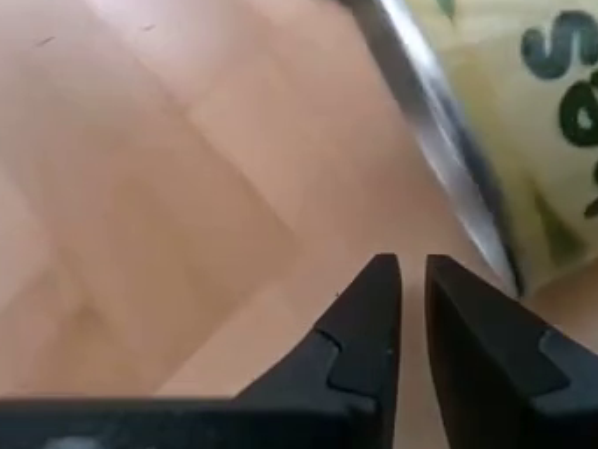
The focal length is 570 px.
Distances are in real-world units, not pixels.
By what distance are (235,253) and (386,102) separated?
0.166ft

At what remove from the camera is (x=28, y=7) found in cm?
19.6

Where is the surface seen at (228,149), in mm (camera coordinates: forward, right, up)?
(146, -17, 19)

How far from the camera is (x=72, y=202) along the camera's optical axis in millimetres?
159

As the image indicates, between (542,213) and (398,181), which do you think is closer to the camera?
(542,213)

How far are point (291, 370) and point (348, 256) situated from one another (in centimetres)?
6.2

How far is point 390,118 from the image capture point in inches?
5.23

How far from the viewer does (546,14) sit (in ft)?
0.21

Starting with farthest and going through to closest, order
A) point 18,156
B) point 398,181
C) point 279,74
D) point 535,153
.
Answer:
point 18,156, point 279,74, point 398,181, point 535,153

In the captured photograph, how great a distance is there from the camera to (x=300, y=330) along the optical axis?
0.12 m

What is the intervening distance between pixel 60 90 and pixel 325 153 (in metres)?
0.09

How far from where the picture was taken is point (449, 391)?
9.1 cm

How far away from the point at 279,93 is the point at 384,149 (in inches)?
1.33

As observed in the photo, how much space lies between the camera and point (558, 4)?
64 mm

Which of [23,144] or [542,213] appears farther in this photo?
[23,144]

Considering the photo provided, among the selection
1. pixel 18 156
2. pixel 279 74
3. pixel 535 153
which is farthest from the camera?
pixel 18 156

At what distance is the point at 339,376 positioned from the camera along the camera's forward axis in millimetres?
62

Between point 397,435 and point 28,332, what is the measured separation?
9.4 centimetres

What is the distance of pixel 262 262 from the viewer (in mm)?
132

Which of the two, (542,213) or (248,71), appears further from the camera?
(248,71)

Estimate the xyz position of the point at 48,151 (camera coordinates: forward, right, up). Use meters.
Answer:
(0.169, -0.070, 0.021)

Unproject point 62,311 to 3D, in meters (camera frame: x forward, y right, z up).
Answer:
(0.148, -0.057, -0.021)

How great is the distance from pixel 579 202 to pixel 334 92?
8.0 cm
